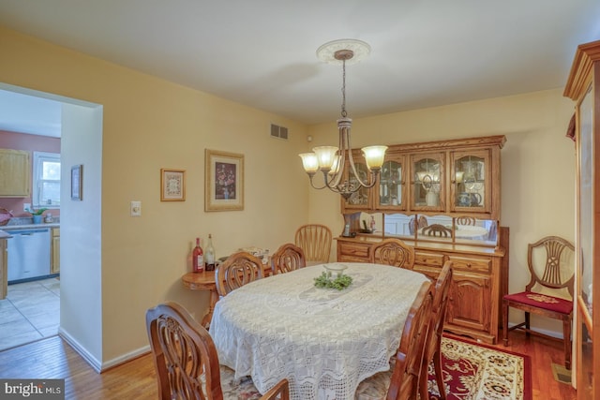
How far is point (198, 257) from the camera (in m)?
3.027
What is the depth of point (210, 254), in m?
3.082
